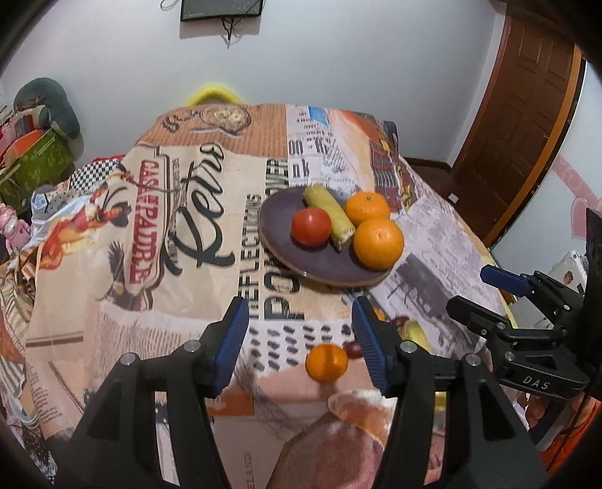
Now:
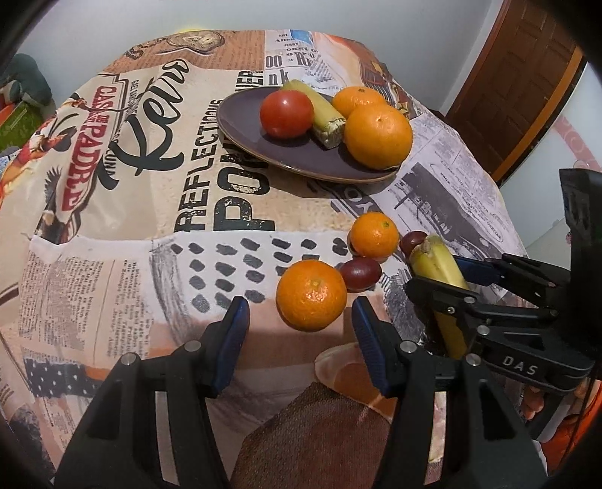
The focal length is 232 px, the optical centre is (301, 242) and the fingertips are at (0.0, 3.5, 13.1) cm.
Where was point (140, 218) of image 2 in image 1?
[207, 306]
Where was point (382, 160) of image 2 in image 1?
[379, 264]
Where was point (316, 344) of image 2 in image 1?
[329, 390]
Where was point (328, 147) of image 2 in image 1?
[341, 250]
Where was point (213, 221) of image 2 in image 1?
[263, 313]
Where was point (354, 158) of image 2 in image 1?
[360, 260]
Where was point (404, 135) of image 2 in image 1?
[396, 247]
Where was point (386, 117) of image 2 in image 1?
[384, 231]
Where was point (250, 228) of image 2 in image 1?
[288, 319]
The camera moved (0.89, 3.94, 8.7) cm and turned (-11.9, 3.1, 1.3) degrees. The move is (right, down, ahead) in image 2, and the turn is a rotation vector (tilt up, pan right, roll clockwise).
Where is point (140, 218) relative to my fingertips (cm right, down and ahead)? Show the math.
Match in image 1: (207, 306)
Lens distortion: too large to triangulate
Estimated depth: about 14.2 cm
Right of the camera: about -12.1 cm
Down from the camera: about -1.8 cm
From the fingertips = (right, down, depth) - fingertips = (-12.1, -1.8, 14.2) - (0.0, 3.5, 13.1) = (-12.1, -5.3, 1.1) cm
Between the fingers? no
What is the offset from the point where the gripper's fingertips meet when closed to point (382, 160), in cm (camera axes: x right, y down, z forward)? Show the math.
Match in image 1: (379, 264)
Lens distortion: too large to triangulate
Estimated depth: about 17.9 cm
Right of the camera: about 6.8 cm
Down from the camera: about -7.0 cm
From the fingertips = (right, down, depth) - fingertips = (6.8, -7.0, 17.9) - (0.0, 3.5, 13.1) = (6.8, -10.5, 4.8) cm
Between the fingers? no
